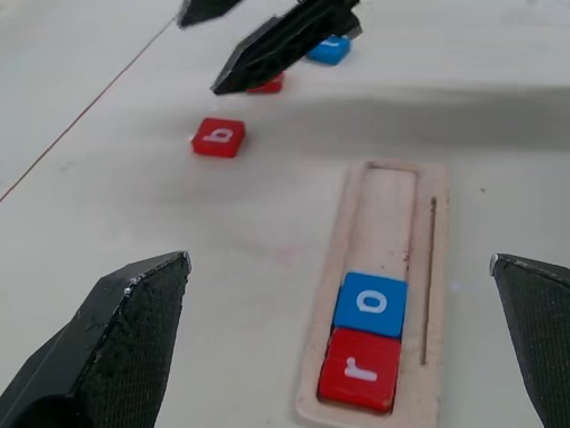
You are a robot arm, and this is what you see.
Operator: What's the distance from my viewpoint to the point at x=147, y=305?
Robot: Close to 0.077 m.
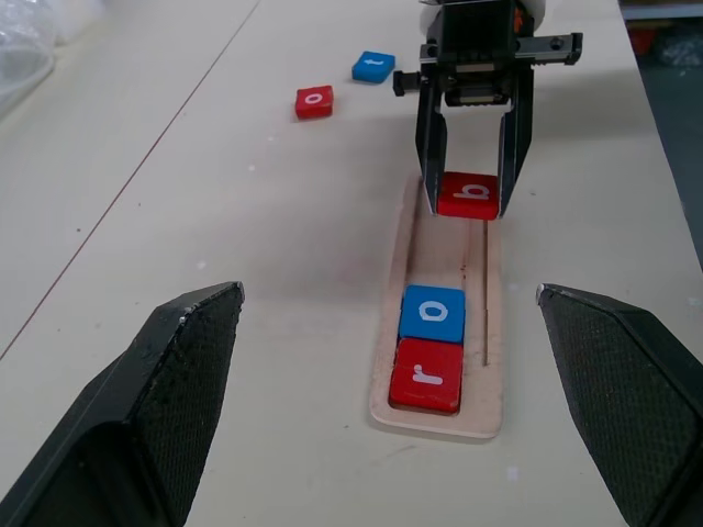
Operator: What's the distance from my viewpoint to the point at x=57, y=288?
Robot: Close to 0.265 m.
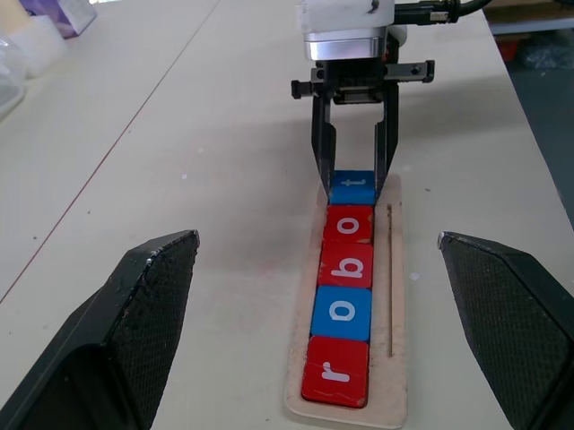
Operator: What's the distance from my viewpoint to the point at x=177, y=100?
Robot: Close to 0.382 m.
